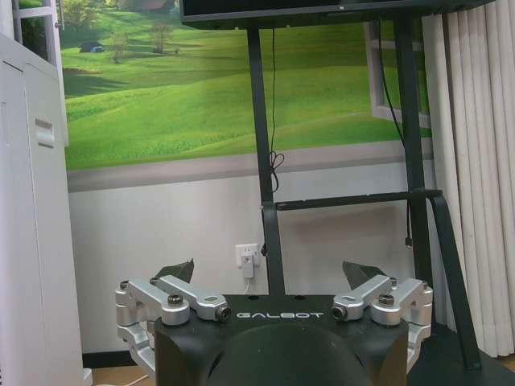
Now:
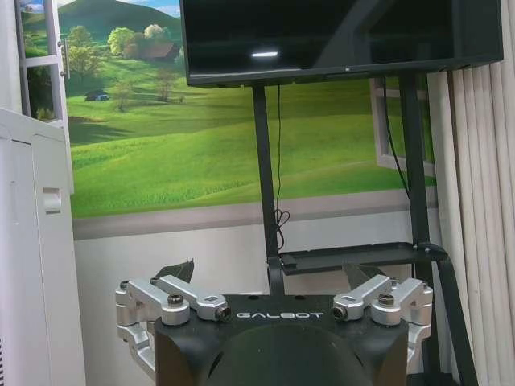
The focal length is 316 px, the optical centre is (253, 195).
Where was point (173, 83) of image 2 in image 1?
[168, 34]
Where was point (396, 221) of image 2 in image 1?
[391, 172]
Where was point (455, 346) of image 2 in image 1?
[449, 284]
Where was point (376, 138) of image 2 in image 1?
[371, 90]
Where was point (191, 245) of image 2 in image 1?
[186, 197]
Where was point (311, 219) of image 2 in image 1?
[307, 170]
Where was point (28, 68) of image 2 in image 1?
[22, 19]
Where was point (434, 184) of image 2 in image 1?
[430, 134]
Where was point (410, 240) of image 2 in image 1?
[406, 189]
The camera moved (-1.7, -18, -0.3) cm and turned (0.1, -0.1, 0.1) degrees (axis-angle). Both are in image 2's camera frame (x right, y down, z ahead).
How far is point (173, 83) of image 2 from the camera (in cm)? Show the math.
Same point in image 1: (168, 34)
Lens distortion: small
Corrected for the turn = (168, 34) rotated by (-0.1, 0.1, -0.1) degrees = (168, 35)
Parallax in y = 35 - 83 = -48 px
Pixels from centre = 35 - 195 = -160 px
Depth = (focal length · move down - pixels from centre · move ahead) / parallax = (316 · (-18) - (-160) · (-0.3)) / (-48) = (-5688 - 48) / (-48) = -5736 / (-48) = 119.5 cm
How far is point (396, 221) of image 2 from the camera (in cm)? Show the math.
Same point in image 1: (391, 172)
Lens distortion: small
Corrected for the turn = (391, 172) rotated by (-0.1, 0.1, -0.1) degrees = (392, 172)
Parallax in y = 172 - 221 = -49 px
Pixels from centre = 172 - 195 = -23 px
Depth = (focal length · move down - pixels from centre · move ahead) / parallax = (316 · (-18) - (-23) · (-0.3)) / (-49) = (-5688 - 6.9) / (-49) = -5694.9 / (-49) = 116.2 cm
